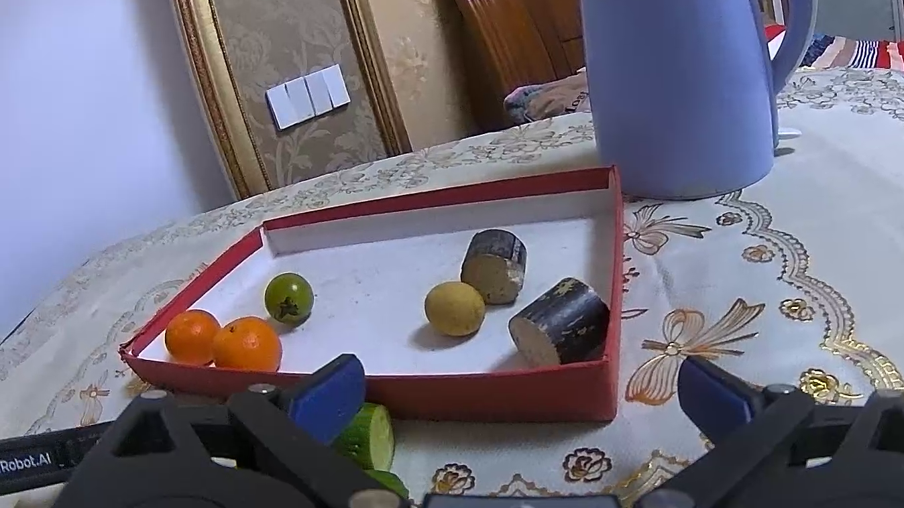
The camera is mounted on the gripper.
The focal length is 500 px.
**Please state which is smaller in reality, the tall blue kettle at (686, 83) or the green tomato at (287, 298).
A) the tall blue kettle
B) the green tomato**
B

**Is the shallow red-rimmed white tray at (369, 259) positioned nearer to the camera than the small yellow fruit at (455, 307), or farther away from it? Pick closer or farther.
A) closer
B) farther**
B

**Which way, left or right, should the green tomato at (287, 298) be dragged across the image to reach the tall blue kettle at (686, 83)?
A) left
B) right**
B

